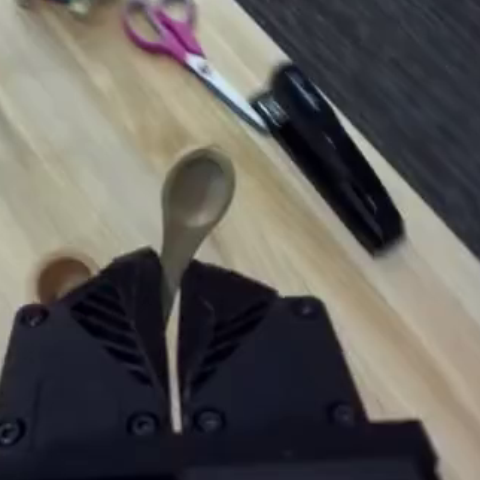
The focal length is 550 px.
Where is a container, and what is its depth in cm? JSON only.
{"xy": [61, 275], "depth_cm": 43.6}
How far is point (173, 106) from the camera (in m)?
0.54
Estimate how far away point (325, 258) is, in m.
0.47
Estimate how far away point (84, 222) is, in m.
0.49
